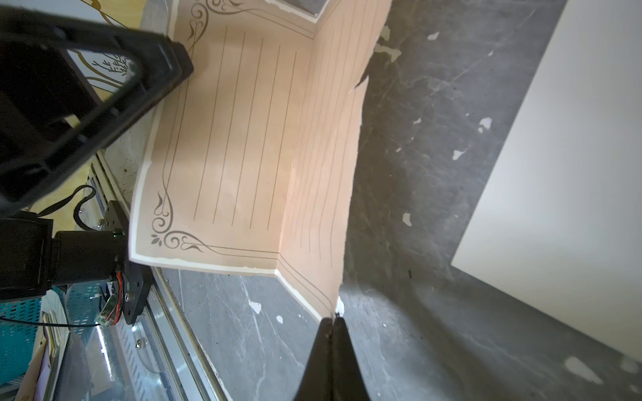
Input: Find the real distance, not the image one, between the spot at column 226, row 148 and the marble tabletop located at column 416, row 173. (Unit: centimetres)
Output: about 10.6 centimetres
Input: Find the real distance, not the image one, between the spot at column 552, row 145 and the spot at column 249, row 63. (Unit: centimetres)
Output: about 15.1 centimetres
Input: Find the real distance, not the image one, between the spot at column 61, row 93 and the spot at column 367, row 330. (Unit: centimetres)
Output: about 18.1 centimetres
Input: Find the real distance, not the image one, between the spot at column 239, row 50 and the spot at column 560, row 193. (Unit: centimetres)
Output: about 16.6 centimetres
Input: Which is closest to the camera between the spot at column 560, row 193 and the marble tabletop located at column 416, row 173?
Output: the spot at column 560, row 193
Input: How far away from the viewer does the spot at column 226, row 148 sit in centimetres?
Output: about 12.7 centimetres
